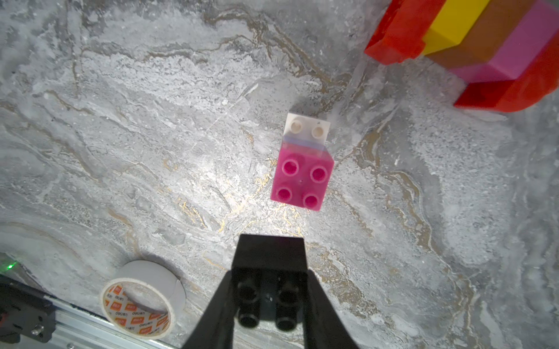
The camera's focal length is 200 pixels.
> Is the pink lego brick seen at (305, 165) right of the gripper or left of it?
right
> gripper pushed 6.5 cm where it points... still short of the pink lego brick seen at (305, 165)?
No
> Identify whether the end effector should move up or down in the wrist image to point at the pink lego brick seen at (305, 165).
up
